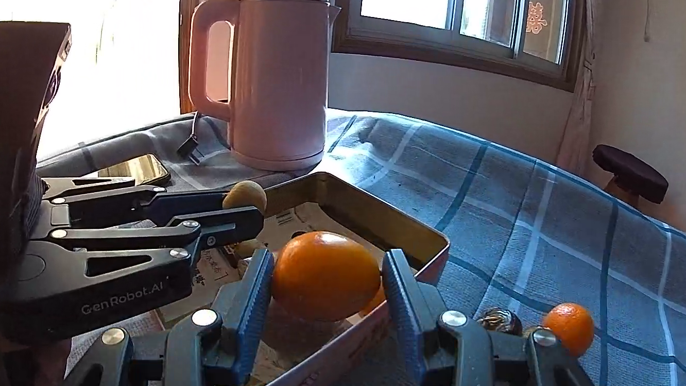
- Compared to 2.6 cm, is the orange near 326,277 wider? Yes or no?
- Yes
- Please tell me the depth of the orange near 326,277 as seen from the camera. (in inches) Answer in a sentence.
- The camera sees the orange near 326,277 at a depth of 4.0 in.
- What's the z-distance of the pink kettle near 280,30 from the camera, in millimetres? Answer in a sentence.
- The camera sees the pink kettle near 280,30 at a depth of 346 mm.
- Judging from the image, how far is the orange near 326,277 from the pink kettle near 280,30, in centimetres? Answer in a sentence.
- The direct distance between the orange near 326,277 and the pink kettle near 280,30 works out to 32.4 cm.
